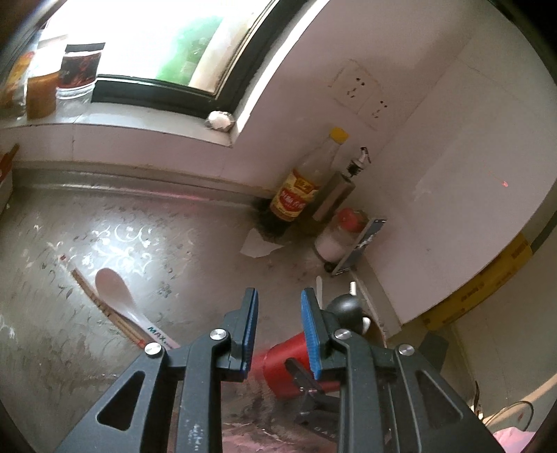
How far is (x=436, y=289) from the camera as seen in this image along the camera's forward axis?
34.8cm

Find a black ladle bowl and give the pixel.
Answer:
(345, 307)

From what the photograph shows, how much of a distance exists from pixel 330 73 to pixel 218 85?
220 millimetres

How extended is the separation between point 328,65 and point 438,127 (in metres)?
0.292

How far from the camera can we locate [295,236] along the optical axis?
0.501 meters

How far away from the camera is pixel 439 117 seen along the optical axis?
1.077 feet

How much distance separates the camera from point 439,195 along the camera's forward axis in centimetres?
35.3

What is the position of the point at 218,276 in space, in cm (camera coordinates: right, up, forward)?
(-9.2, -5.9, 32.4)

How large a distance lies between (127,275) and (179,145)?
22.4cm

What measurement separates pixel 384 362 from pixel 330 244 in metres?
0.417

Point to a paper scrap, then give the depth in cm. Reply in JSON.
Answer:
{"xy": [258, 246], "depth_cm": 41.5}

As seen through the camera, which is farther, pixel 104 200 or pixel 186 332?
pixel 104 200

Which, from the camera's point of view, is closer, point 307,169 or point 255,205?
point 307,169

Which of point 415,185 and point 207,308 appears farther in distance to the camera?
point 415,185

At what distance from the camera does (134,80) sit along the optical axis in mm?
258

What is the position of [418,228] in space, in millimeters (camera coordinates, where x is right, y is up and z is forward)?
(308, 24, 395)

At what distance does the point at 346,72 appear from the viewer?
0.281 meters

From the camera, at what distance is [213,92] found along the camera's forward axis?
14.22 inches

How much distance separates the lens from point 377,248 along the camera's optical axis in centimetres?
47.8

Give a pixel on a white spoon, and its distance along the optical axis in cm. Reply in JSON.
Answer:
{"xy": [115, 289], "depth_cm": 20.4}
